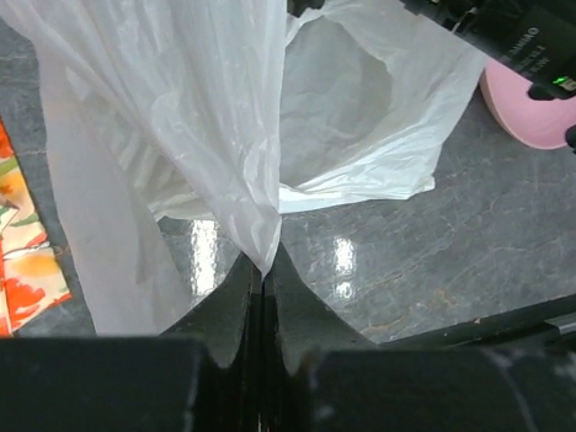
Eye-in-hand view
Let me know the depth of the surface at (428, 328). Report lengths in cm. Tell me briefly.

The surface at (428, 328) has a depth from the camera of 48.2 centimeters.

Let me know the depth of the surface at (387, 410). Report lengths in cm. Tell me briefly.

The surface at (387, 410) has a depth from the camera of 3.2 centimeters.

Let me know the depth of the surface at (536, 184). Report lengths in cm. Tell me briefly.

The surface at (536, 184) has a depth from the camera of 51.5 centimeters.

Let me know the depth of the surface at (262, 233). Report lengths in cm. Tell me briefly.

The surface at (262, 233) has a depth from the camera of 12.6 centimeters.

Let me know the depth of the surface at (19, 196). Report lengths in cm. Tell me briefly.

The surface at (19, 196) has a depth from the camera of 27.8 centimeters.

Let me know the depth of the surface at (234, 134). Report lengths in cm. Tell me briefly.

The surface at (234, 134) has a depth from the camera of 13.0 centimeters.

